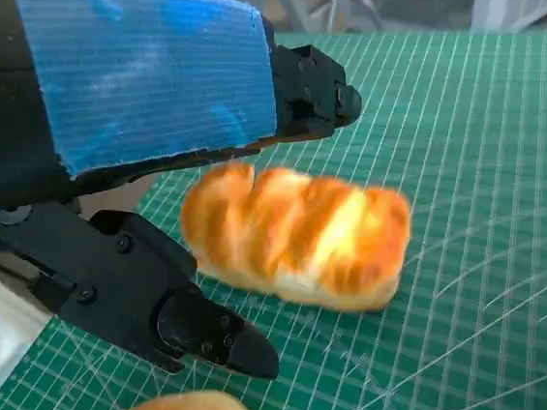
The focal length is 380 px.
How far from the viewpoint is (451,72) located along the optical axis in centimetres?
26.2

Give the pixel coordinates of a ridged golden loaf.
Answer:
[297, 233]

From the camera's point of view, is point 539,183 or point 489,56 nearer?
point 539,183

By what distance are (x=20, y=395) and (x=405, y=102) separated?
28.0 centimetres

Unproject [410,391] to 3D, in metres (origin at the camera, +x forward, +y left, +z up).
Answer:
(0.148, -0.054, -0.074)

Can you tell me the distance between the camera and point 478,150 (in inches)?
8.45

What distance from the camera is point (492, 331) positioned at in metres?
0.15

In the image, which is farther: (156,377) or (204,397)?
(156,377)

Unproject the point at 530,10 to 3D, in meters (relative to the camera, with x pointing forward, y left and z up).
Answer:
(1.168, -0.798, 0.607)

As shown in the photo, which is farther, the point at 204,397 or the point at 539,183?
the point at 539,183

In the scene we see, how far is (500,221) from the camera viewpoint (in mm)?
184

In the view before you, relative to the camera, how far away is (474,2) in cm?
106.5

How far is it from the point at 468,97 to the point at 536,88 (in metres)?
0.04

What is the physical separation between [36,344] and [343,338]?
0.17m

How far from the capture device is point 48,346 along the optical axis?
0.20 metres

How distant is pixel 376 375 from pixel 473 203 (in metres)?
0.10

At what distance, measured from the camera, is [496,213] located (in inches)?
7.38

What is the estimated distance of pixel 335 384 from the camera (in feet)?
0.51
